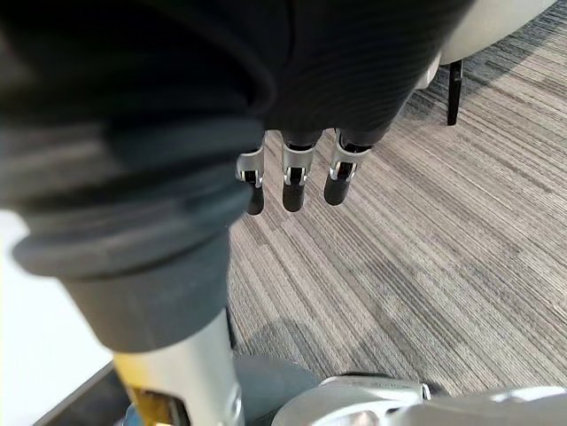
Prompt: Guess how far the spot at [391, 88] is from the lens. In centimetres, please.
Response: 6.8 centimetres.

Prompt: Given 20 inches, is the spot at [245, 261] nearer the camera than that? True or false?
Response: False.

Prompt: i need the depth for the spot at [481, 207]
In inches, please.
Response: 20.6 inches.

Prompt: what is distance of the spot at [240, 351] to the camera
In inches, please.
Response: 25.0 inches.

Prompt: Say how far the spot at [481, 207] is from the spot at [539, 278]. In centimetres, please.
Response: 15.2 centimetres.

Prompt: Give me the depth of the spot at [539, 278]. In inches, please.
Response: 17.5 inches.

